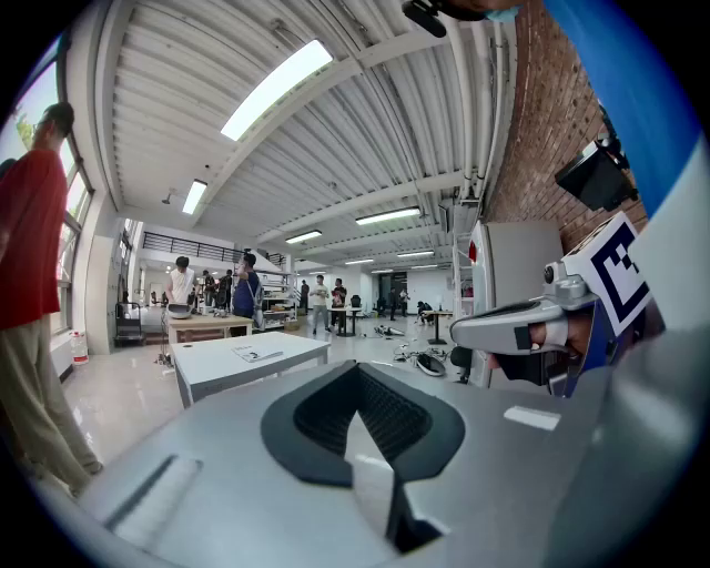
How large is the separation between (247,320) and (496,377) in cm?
254.7

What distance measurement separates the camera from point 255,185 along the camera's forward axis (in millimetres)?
2364

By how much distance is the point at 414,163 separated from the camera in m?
1.973

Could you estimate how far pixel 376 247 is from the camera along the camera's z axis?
5.515 meters

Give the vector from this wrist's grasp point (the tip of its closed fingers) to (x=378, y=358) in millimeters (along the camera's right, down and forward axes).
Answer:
(435, 1320, 2662)

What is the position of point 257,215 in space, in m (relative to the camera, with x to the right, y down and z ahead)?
(-2.210, -1.513, 3.412)

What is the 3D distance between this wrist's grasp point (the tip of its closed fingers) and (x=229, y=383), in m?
0.707

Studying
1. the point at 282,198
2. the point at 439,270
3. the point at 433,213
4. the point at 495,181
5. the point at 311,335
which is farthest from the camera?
the point at 439,270

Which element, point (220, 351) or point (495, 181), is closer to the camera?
point (220, 351)

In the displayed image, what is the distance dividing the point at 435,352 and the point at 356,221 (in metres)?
2.890

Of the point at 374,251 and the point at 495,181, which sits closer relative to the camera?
the point at 495,181

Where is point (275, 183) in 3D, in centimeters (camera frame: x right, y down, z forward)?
(-128.7, -161.4, 238.6)

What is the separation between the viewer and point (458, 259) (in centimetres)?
212.7

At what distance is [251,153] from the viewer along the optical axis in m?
1.677

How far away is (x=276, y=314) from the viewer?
4.996 m

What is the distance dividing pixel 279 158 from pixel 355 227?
105.96 inches

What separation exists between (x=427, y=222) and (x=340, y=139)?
2.986m

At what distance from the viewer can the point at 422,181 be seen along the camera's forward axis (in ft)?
7.444

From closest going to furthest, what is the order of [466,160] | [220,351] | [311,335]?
[220,351]
[466,160]
[311,335]

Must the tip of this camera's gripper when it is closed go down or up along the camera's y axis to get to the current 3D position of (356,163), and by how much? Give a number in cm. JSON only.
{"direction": "up", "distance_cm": 166.8}

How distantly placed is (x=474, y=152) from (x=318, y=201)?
2657mm

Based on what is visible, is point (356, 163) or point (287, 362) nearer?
point (287, 362)

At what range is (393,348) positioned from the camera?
10.663 ft

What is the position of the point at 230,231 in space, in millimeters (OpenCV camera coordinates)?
(-3519, -1424, 4032)

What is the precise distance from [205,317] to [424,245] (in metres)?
5.823

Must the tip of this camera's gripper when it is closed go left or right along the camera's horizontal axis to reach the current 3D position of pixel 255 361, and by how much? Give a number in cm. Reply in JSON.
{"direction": "left", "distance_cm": 46.2}

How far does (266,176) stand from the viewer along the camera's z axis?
2.193 metres
